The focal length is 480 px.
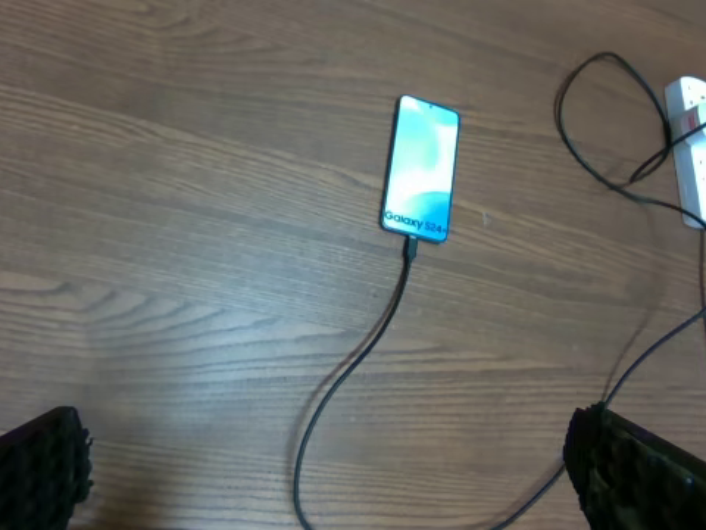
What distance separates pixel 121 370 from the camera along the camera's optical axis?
1.262ft

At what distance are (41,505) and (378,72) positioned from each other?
0.53m

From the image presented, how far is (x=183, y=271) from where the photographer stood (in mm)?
417

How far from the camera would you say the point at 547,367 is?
0.53 m

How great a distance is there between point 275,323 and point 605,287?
0.40 metres

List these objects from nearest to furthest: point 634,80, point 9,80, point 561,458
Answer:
point 9,80 < point 561,458 < point 634,80

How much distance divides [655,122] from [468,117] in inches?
11.79

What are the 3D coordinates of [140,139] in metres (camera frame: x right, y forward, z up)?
(-0.196, 0.426, 0.116)

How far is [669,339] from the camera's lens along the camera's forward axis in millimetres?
605

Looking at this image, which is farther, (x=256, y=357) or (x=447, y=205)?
(x=447, y=205)

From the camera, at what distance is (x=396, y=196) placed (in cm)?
50.0

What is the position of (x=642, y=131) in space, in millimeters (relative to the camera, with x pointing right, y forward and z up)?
(385, 663, 178)

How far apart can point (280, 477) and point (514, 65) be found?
0.54 metres

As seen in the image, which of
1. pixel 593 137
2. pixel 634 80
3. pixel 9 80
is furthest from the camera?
pixel 634 80

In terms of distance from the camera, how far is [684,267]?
639 mm

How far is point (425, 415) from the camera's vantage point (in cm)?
47.1

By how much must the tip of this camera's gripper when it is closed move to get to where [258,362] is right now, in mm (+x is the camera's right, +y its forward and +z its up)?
(-78, 330, -54)

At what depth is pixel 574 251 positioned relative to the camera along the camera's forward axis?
22.82 inches

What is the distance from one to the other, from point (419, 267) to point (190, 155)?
253 millimetres

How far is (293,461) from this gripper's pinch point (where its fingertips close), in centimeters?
35.7

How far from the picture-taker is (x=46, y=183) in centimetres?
39.1

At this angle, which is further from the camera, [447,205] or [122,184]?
[447,205]

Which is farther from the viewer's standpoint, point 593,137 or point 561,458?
point 593,137

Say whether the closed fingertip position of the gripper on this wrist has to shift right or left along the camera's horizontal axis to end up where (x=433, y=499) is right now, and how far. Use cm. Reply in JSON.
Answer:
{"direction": "right", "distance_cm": 8.3}

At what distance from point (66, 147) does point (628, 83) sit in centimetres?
69.8

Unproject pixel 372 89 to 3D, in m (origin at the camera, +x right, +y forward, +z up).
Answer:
(0.021, 0.526, 0.192)

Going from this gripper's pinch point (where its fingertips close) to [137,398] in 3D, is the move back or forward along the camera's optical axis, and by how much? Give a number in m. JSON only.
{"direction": "forward", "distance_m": 0.290}
